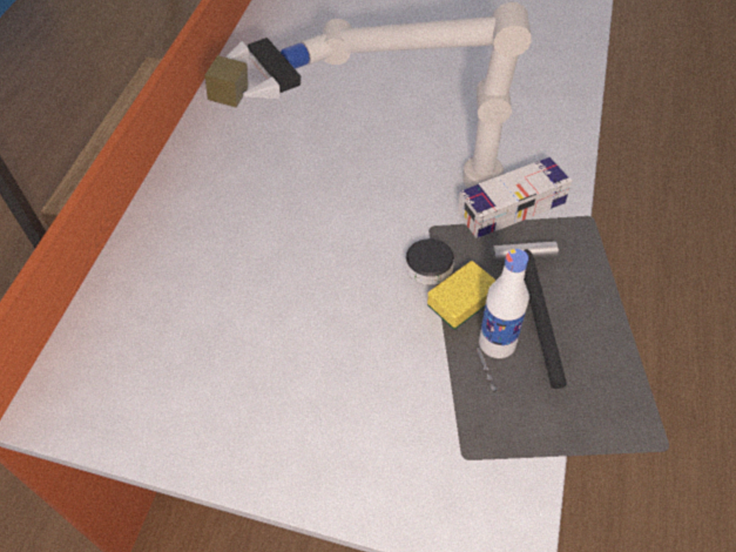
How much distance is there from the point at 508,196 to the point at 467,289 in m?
0.21

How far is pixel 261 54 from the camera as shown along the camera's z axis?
50.08 inches

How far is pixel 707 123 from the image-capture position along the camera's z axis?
2.57 meters

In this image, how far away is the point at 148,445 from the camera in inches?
43.33

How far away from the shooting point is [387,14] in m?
1.76

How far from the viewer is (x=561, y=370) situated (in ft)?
3.73

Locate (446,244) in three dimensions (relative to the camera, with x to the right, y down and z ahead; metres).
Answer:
(0.140, -0.056, 1.282)

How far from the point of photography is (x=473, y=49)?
166.8 cm

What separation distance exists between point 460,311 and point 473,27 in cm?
46.2

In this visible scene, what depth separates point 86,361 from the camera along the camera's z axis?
3.918 ft

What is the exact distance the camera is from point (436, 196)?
1398 millimetres

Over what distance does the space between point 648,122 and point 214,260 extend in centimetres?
187.3

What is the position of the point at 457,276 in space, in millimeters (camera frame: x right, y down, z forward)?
(153, 1, 1233)

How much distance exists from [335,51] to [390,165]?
26.1 centimetres

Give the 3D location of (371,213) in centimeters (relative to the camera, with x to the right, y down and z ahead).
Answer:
(0.6, -12.2, 137.7)

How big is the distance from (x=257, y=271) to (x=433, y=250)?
32.4 cm

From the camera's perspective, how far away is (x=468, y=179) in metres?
1.39
